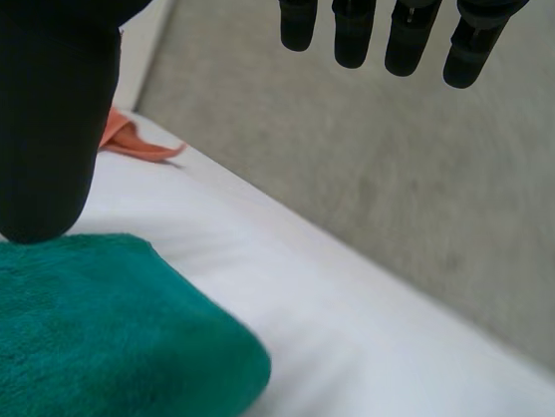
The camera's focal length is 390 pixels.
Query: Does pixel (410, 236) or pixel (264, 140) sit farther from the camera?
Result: Pixel (264, 140), it's more distant.
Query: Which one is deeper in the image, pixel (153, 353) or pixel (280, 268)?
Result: pixel (280, 268)
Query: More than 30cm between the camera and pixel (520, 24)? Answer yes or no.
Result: yes
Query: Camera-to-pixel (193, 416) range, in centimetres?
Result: Maybe 20.6cm.
